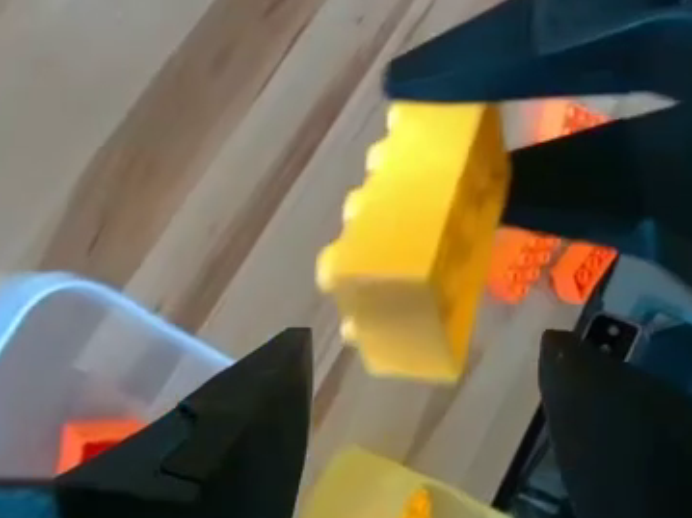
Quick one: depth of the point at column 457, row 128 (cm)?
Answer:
Maybe 13.4 centimeters.
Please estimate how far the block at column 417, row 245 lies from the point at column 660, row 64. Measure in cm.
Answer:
Best guess: 6.2 centimeters.
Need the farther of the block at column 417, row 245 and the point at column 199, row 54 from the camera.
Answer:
The farther one is the point at column 199, row 54.
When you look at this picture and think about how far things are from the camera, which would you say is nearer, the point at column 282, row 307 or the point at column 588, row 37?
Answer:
I'd say the point at column 588, row 37.
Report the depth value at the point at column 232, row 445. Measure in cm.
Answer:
Roughly 6.6 centimeters from the viewpoint.
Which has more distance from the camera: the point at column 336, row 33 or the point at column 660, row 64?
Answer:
The point at column 336, row 33 is the farther one.
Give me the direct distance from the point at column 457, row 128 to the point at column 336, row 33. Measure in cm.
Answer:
I'd say 22.4 centimeters.
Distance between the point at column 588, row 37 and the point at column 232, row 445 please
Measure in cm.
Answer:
I'd say 10.3 centimeters.
